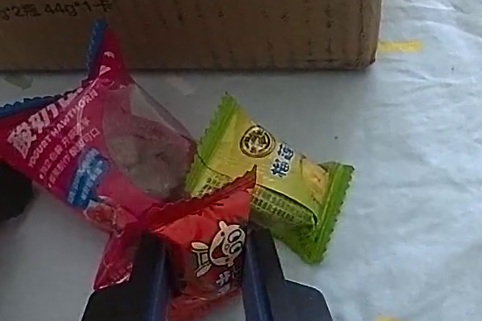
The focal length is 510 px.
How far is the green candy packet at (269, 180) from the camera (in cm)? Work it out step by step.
Physical size ≈ 4.3 cm
Endpoints: (200, 140), (336, 218)
Size in pixels = √((336 − 200)² + (218 − 140)²) = 157 px
Distance = focal length × physical size / size in pixels = 510 × 4.3 / 157 = 14.0 cm
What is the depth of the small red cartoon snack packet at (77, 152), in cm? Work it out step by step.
Physical size ≈ 3.9 cm
Endpoints: (37, 183), (151, 97)
Size in pixels = √((151 − 37)² + (183 − 97)²) = 143 px
Distance = focal length × physical size / size in pixels = 510 × 3.9 / 143 = 13.9 cm
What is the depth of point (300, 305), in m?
0.091
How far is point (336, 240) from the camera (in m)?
0.131
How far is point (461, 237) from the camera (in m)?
0.122
